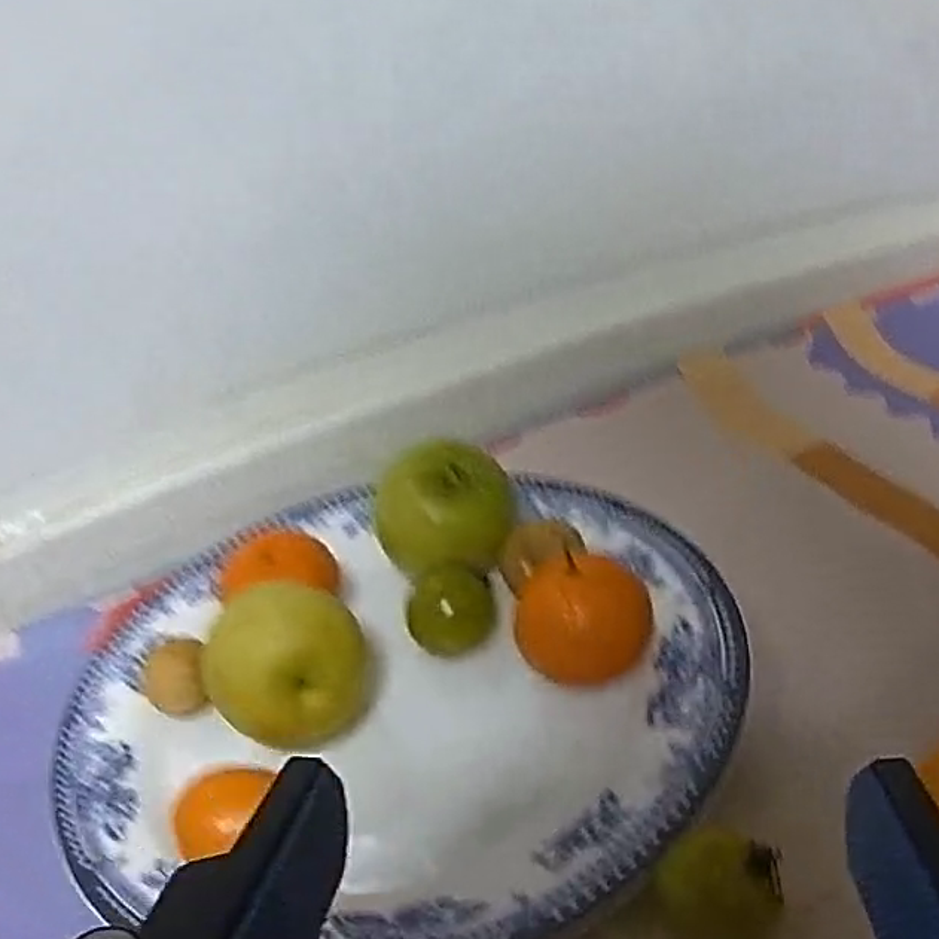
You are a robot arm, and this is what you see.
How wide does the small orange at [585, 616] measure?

39 millimetres.

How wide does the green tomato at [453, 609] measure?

28 millimetres.

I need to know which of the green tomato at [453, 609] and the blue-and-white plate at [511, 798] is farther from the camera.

The green tomato.

